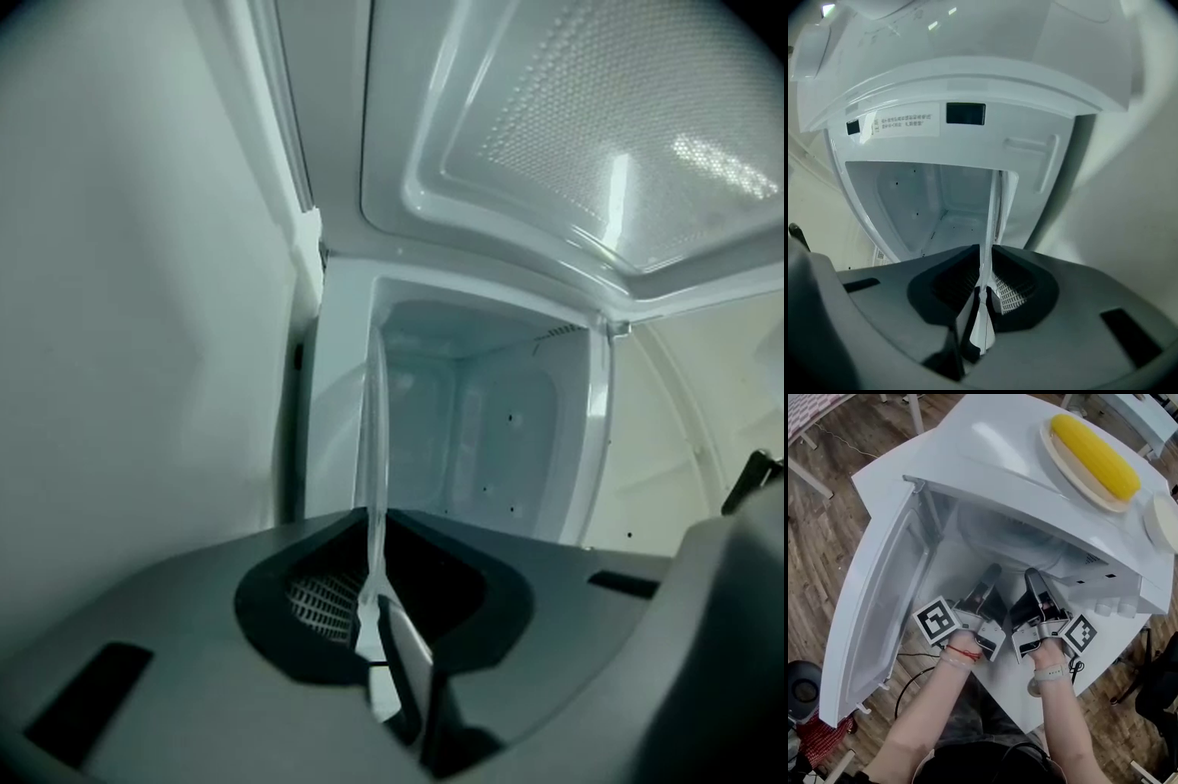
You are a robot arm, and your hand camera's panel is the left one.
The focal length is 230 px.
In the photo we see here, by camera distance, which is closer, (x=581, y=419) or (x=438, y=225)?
(x=438, y=225)

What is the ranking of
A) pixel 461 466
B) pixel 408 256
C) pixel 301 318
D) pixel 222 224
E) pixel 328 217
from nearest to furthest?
pixel 222 224 < pixel 328 217 < pixel 408 256 < pixel 301 318 < pixel 461 466

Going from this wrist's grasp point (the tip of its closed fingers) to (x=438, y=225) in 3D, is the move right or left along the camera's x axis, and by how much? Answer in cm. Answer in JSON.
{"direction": "right", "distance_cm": 2.1}

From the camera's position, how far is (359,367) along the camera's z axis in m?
0.120

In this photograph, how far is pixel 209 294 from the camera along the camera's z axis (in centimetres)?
5.4

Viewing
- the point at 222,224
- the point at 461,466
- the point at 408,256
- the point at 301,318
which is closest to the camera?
the point at 222,224

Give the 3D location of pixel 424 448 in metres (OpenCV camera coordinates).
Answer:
(0.057, 0.099, 0.389)

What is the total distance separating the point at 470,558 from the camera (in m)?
0.062

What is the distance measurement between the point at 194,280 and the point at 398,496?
40.1 cm

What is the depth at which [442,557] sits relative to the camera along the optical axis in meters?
0.069

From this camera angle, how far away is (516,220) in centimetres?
8.3

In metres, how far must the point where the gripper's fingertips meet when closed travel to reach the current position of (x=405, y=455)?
0.280

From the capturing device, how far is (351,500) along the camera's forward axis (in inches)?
4.62

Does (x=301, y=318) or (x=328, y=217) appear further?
(x=301, y=318)

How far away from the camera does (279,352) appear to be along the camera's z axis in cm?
11.7

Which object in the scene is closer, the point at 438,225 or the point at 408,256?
the point at 438,225

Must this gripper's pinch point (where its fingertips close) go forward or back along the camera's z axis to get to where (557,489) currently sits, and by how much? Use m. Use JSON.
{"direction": "forward", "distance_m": 0.060}

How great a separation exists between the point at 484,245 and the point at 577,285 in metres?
0.067

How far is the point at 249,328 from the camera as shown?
0.083 meters

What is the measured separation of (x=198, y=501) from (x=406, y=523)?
0.078m

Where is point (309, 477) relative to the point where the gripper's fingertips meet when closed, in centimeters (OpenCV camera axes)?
(-4.4, -0.8, 0.5)

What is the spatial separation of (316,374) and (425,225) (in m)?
0.088

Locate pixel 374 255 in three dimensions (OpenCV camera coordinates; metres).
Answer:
(-0.009, -0.074, 0.114)

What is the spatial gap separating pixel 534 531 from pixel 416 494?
0.732 ft

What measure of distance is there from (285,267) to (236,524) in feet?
0.424

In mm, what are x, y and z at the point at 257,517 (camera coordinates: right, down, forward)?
(-69, 67, 100)

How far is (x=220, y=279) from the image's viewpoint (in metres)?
0.057
